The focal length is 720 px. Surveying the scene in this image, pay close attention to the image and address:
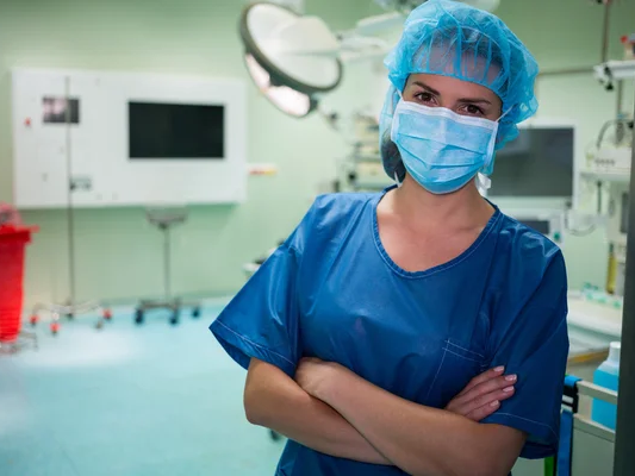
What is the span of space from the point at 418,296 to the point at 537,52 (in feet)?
16.1

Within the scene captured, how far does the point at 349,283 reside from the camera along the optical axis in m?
1.22

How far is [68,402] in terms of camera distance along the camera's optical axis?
3.66 m

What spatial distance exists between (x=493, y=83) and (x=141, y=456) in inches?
96.2

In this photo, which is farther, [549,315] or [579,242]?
[579,242]

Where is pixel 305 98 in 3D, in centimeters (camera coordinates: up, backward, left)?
(63, -323, 5)

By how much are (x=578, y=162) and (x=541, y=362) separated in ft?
10.7

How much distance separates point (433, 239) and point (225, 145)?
15.2 ft

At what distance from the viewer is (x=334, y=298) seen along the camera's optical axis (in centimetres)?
120

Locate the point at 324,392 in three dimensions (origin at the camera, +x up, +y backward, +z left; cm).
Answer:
(-25, -116, -1)

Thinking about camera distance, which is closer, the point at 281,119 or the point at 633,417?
the point at 633,417

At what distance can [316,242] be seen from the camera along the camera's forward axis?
4.25 feet

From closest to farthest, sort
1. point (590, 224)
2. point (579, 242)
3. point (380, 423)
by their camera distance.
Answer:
point (380, 423) → point (590, 224) → point (579, 242)

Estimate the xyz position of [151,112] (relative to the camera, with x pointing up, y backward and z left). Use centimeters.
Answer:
(95, -543, 125)

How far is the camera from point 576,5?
5.30 metres

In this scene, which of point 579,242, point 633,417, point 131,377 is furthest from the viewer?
point 579,242

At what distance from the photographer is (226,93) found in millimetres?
5664

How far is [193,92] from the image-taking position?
5.54 metres

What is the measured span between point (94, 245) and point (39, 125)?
1.01 metres

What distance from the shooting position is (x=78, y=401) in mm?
3675

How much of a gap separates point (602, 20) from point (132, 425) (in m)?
4.19

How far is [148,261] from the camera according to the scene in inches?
225
